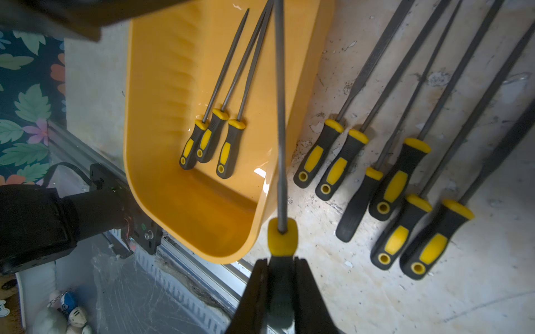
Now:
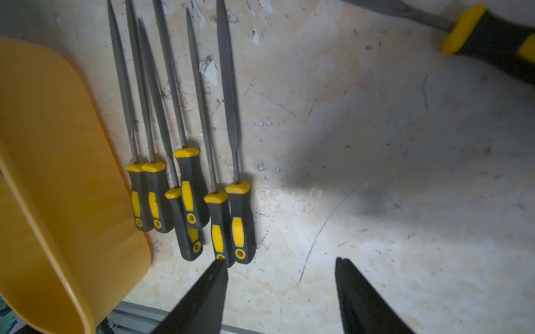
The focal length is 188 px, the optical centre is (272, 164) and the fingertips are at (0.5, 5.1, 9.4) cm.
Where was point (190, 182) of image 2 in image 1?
[408, 176]
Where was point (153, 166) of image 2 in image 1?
[364, 136]
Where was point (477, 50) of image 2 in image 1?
out of view
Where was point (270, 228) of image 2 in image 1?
[451, 260]
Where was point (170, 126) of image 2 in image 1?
[405, 110]
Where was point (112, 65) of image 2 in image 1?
[380, 19]
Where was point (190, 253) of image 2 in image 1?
[349, 235]
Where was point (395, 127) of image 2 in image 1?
out of view
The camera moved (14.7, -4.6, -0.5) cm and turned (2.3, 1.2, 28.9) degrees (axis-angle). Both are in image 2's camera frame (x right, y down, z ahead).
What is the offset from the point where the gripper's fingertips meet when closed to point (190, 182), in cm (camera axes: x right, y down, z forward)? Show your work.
In image 1: (408, 176)
Lens distortion: small
With the camera's turn undone = (408, 176) rotated by (-2.3, -1.2, -28.9) degrees = (393, 118)
Shift in x = 393 − 190 = 203 px
Pixels from centre = 393 − 272 = 121 px
Depth = (focal length × move right − pixels from centre × move ahead) ÷ shift = (188 × 14.7 − 121 × (-0.5)) ÷ 203 = (2763.6 − (-60.5)) ÷ 203 = 2824.1 ÷ 203 = 13.9 cm
Right of the camera = (x − centre x) × depth ÷ focal length = (190 − 272) × 13.9 ÷ 188 = -6.1 cm
Down from the camera = (y − centre y) × depth ÷ focal length = (182 − 164) × 13.9 ÷ 188 = 1.3 cm
From the fingertips = (right, down, depth) − fingertips = (-6.1, 1.3, 13.9) − (0.5, 5.1, 9.4) = (-6.6, -3.8, 4.5) cm
Between the fingers? no
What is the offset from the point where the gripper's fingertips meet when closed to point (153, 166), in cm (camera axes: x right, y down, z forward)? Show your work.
In image 1: (364, 136)
Lens distortion: small
With the camera's turn undone = (364, 136) rotated by (-2.3, -1.2, -28.9) degrees = (336, 104)
Shift in x = 336 − 153 = 183 px
Pixels from centre = 336 − 272 = 64 px
Depth = (focal length × move right − pixels from centre × move ahead) ÷ shift = (188 × 14.7 − 64 × (-0.5)) ÷ 183 = (2763.6 − (-32)) ÷ 183 = 2795.6 ÷ 183 = 15.3 cm
Right of the camera = (x − centre x) × depth ÷ focal length = (153 − 272) × 15.3 ÷ 188 = -9.7 cm
Down from the camera = (y − centre y) × depth ÷ focal length = (166 − 164) × 15.3 ÷ 188 = 0.2 cm
From the fingertips = (right, down, depth) − fingertips = (-9.7, 0.2, 15.3) − (0.5, 5.1, 9.4) = (-10.2, -4.9, 5.9) cm
Between the fingers? no
